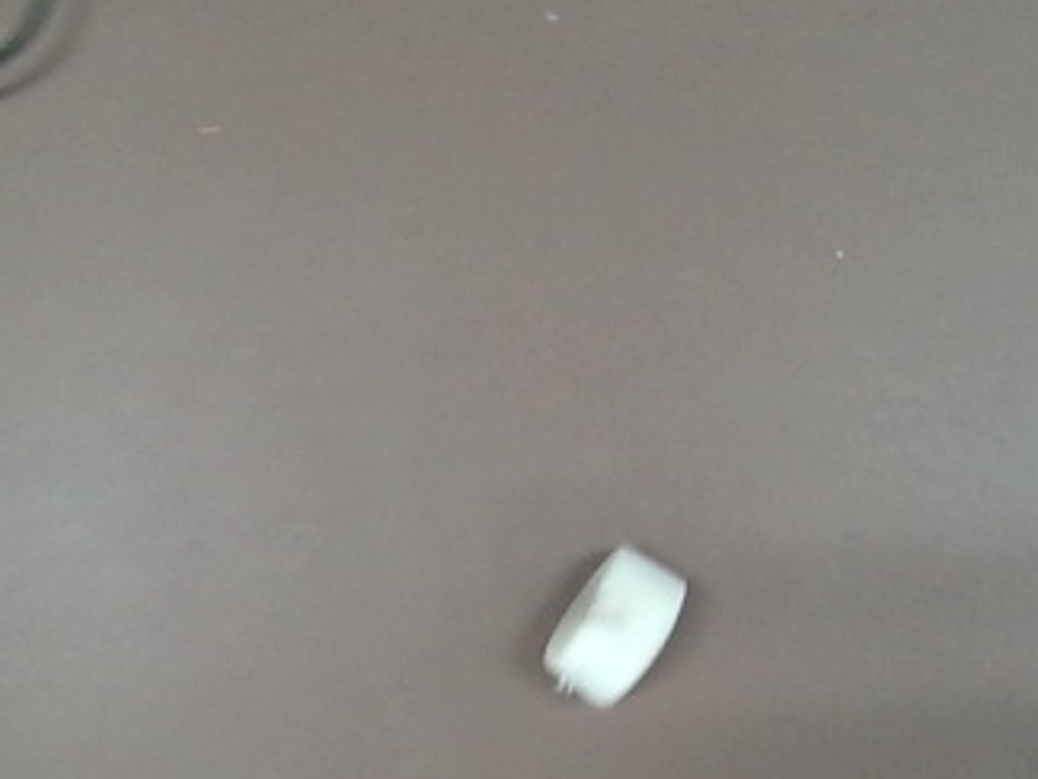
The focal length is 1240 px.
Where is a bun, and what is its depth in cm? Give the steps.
Position in the image: (618, 624)
Opposite edges: (568, 695), (662, 562)
Apparent size = √((662 - 568)² + (695 - 562)²) = 163 px
True size ≈ 6.7 cm
Depth = focal length · true size / apparent size = 1240 · 6.7 / 163 = 51.0 cm
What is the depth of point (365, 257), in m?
0.536
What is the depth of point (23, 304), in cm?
53.9
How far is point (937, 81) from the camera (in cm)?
53.1
